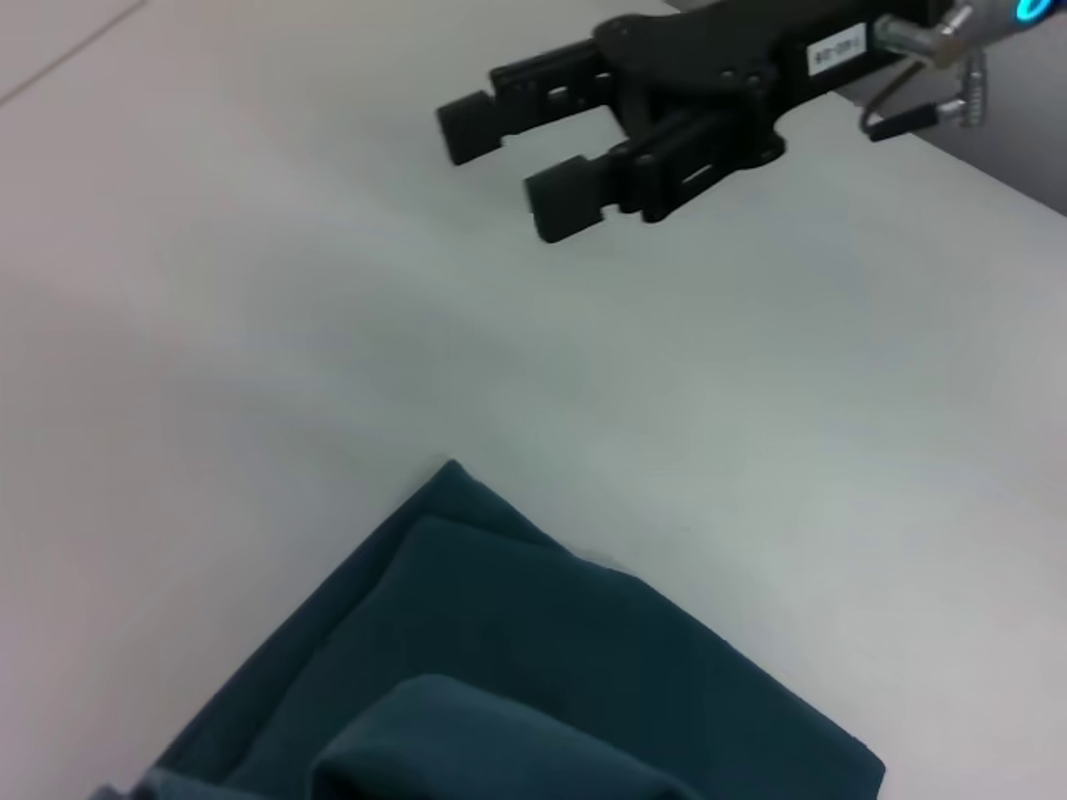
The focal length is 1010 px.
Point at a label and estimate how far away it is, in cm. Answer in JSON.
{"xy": [846, 45], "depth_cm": 32.0}
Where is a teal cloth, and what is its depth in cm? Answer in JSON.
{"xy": [457, 592], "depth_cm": 40.6}
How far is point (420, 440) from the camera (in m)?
0.457
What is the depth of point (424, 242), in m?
0.522
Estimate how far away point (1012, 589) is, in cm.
48.9
